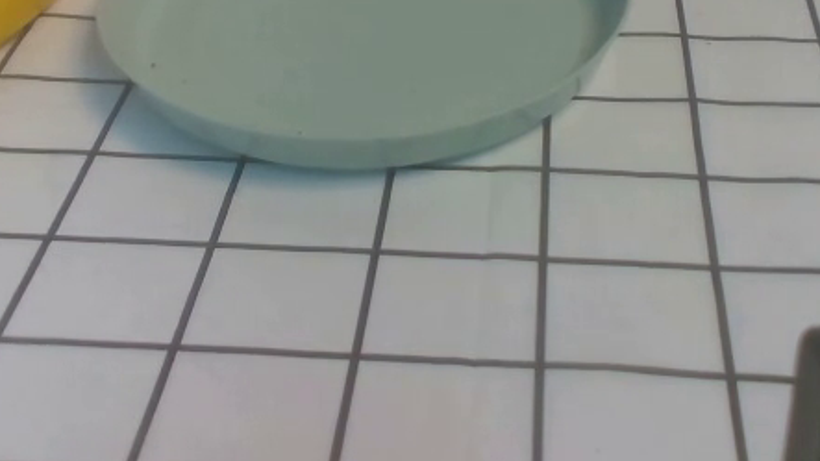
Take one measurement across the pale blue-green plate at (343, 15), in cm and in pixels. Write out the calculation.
True span: about 18.7 cm
Edge pixels: (99, 17), (622, 17)
Span in pixels = 622 - 99 = 523 px
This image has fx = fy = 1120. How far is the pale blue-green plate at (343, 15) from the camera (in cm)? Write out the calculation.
Distance = focal length * true span / span in pixels = 1120 * 18.7 / 523 = 40.0 cm
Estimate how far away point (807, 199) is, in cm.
34.9
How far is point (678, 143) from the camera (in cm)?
37.1
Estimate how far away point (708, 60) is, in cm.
40.7
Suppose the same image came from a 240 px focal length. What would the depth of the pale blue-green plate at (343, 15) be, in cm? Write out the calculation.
Distance = focal length * true span / span in pixels = 240 * 18.7 / 523 = 8.6 cm
